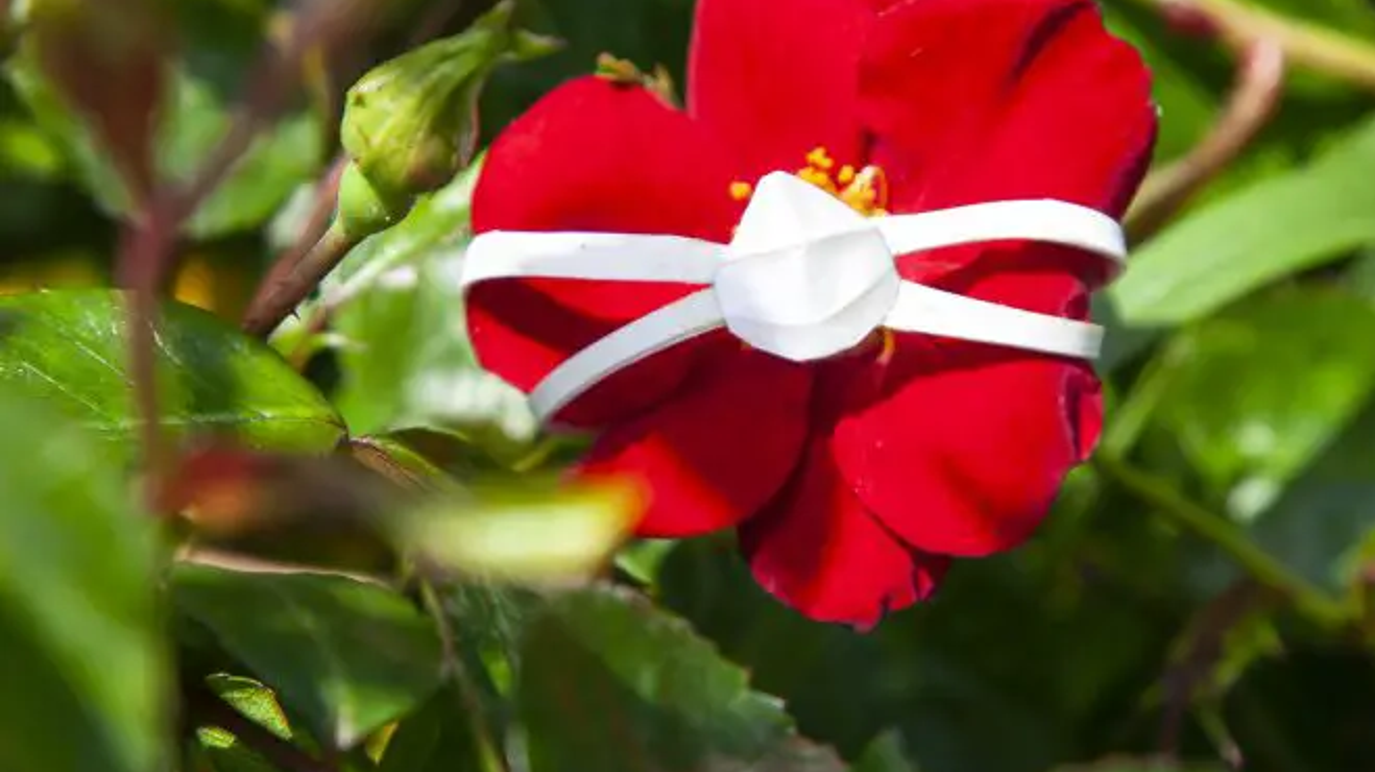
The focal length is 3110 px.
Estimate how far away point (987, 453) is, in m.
0.236
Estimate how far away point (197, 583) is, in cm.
22.3
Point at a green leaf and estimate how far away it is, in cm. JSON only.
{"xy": [679, 760], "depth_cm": 21.9}
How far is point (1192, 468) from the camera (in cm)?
31.7
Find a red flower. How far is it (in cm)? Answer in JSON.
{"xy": [875, 142], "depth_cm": 25.4}
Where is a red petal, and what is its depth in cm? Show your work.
Location: (593, 188)
Opposite edges: (564, 422), (631, 88)
Span in pixels = sqrt((631 - 564)^2 + (422 - 88)^2) = 341 px
Real span: about 2.7 cm
Distance from the camera = focal length * real span / span in pixels = 3110 * 2.7 / 341 = 24.6 cm
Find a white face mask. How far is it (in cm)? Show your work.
Location: (802, 278)
Opposite edges: (464, 284), (1121, 259)
Span in pixels = sqrt((1121 - 464)^2 + (284 - 259)^2) = 657 px
Real span: about 5.1 cm
Distance from the camera = focal length * real span / span in pixels = 3110 * 5.1 / 657 = 24.1 cm
